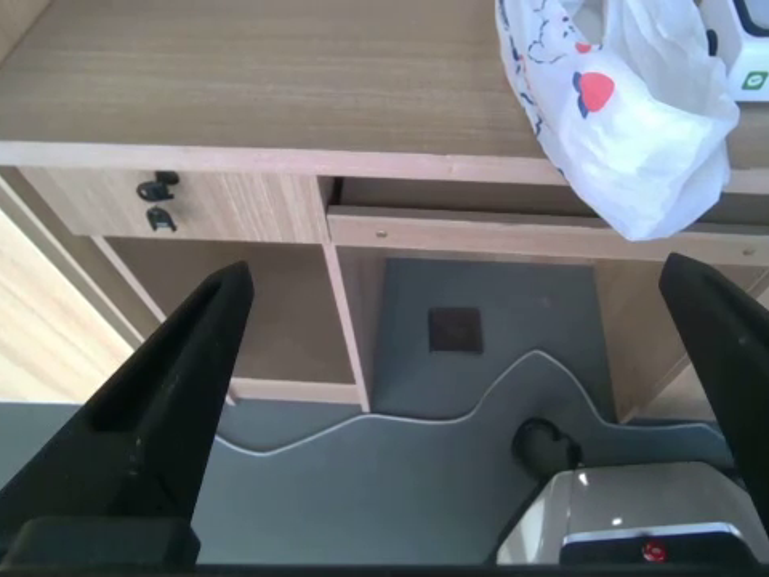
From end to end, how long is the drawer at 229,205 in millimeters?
The object referred to as the drawer at 229,205 is roughly 268 mm long.
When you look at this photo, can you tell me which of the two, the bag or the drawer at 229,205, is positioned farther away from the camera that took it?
Of the pair the bag and the drawer at 229,205, the one farther out is the drawer.
